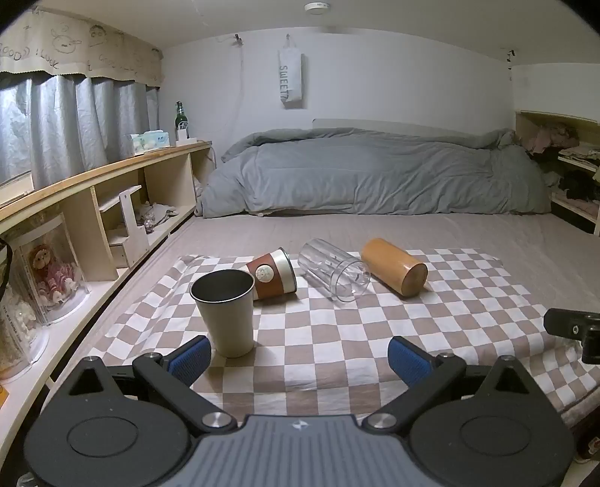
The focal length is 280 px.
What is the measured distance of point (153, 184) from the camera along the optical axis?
1.168 m

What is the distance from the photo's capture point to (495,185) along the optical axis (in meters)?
1.147

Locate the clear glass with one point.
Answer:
(334,275)

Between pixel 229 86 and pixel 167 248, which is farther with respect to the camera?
pixel 229 86

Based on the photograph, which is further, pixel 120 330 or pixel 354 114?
pixel 354 114

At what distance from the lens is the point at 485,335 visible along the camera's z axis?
0.372 m

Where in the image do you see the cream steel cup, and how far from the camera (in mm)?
[224,313], 326 mm

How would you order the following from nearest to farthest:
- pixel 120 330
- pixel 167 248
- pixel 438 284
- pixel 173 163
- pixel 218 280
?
pixel 218 280, pixel 120 330, pixel 438 284, pixel 167 248, pixel 173 163

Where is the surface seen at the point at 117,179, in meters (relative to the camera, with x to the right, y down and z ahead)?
(-0.698, -0.360, 0.870)

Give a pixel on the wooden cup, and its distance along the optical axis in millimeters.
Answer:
(394, 272), 474 millimeters

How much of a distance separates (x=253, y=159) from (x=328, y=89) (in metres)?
0.622

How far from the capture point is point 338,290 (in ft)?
1.674

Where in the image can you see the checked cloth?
[338, 337]

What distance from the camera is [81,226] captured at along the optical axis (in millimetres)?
533

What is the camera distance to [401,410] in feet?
0.215

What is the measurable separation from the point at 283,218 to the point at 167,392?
1108 millimetres

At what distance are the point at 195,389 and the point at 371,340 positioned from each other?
257 millimetres

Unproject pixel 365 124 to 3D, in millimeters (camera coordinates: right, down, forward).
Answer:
(371, -822, 1368)

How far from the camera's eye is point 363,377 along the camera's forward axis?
0.338m

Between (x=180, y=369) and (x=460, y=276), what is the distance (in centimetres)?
58.1

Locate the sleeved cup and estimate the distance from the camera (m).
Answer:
[272,274], 0.464 m

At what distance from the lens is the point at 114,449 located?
4.2 centimetres
